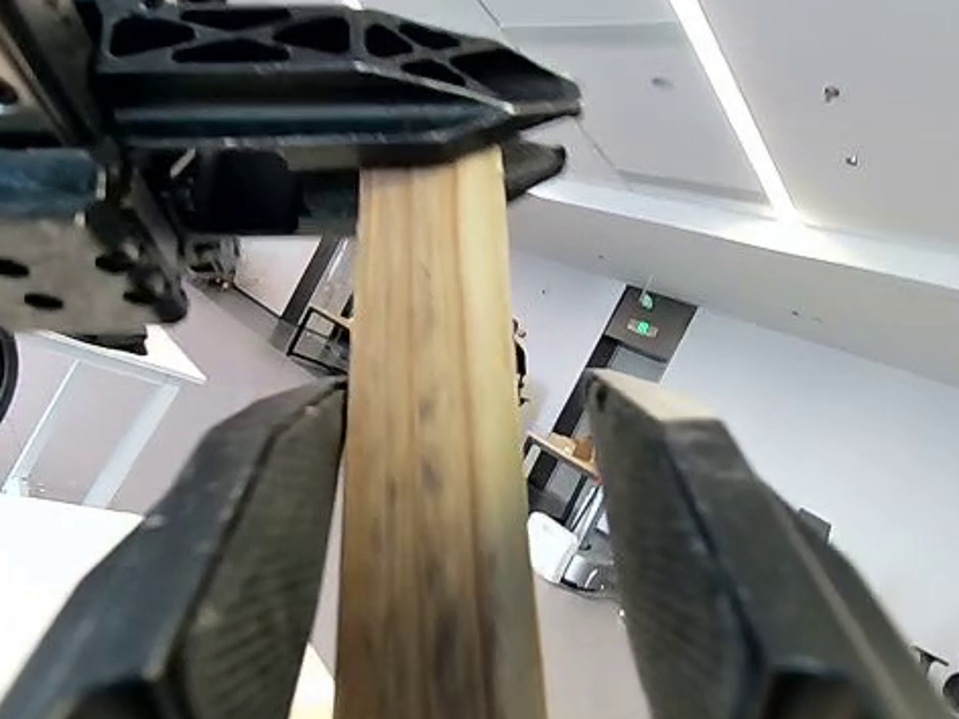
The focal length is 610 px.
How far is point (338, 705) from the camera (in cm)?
8.2
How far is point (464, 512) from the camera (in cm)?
9.1
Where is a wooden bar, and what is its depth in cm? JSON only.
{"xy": [439, 644], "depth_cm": 8.3}
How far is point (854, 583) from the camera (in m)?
0.059
